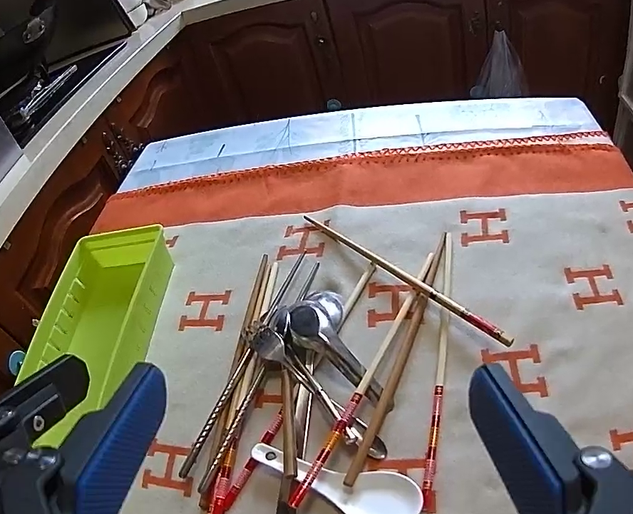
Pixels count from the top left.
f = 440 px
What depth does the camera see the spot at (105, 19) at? About 83.1 cm.
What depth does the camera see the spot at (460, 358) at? About 30.8 cm.
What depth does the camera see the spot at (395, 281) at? About 36.9 cm.
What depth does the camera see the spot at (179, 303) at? About 40.7 cm.
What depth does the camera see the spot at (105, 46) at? About 85.7 cm.
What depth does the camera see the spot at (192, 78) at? About 98.8 cm.
